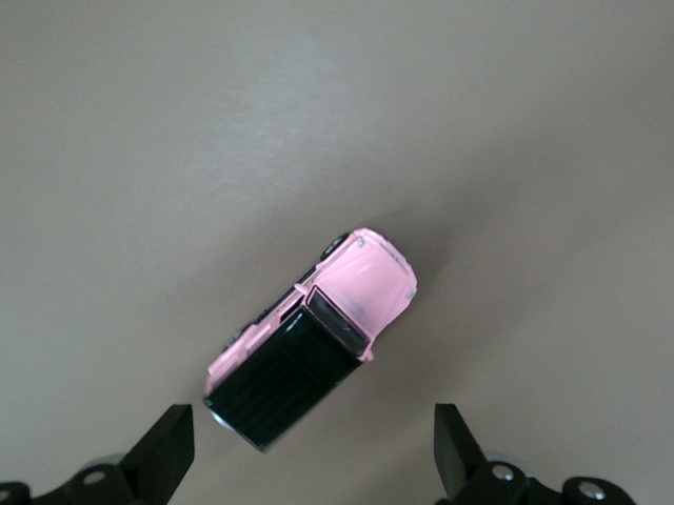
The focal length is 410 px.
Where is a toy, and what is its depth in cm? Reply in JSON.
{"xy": [286, 360], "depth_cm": 20.3}
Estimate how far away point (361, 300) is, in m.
0.220
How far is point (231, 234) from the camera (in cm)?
23.4
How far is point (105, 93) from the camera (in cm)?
21.5
